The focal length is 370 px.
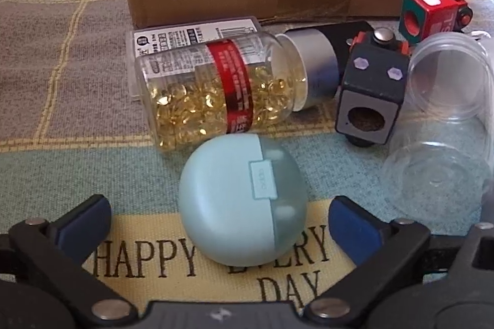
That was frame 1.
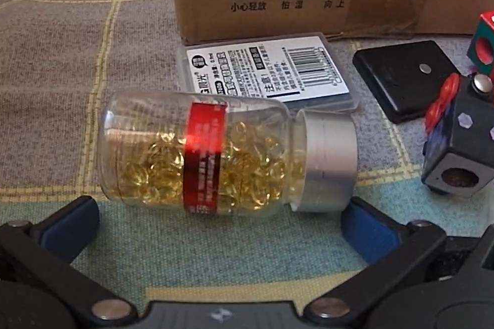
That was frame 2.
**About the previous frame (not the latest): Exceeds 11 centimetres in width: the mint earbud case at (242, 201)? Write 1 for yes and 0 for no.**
0

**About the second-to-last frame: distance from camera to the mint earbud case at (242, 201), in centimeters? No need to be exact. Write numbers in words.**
thirteen centimetres

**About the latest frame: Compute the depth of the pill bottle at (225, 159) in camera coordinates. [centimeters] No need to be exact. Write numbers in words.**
thirteen centimetres

